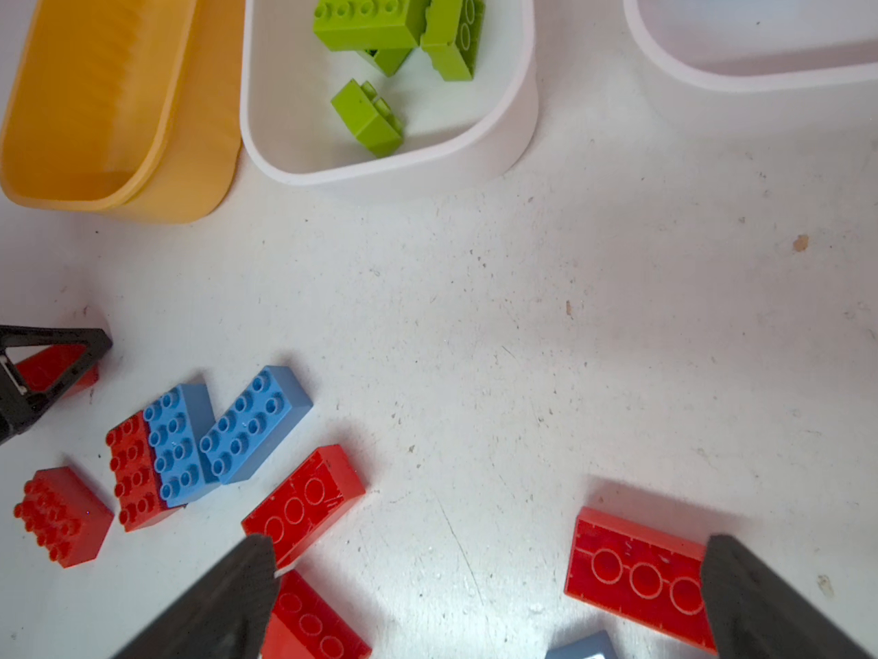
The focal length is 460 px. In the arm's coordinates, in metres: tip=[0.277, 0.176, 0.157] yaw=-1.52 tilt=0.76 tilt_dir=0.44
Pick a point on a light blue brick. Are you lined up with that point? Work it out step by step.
Light blue brick: pixel (273, 403)
Where the gripper would land if lowered straight down: (578, 469)
Gap right in the picture ≈ -0.172 m
Gap up in the picture ≈ 0.030 m
Picture right, in the arm's axes = (cos(yaw), sin(yaw)) = (cos(-1.52), sin(-1.52)) = (0.051, -0.999)
Picture up, in the arm's axes = (-sin(yaw), cos(yaw)) = (0.999, 0.051)
Move = gap right × picture right + gap up × picture up = -0.172 × (0.051, -0.999) + 0.030 × (0.999, 0.051) = (0.021, 0.173) m
New position = tip + move = (0.277, 0.176) + (0.021, 0.173) = (0.298, 0.349) m
Length of the move = √(0.021² + 0.173²) = 0.174 m
Lined up (within 0.02 m)? 0.174 ≥ 0.02, so no
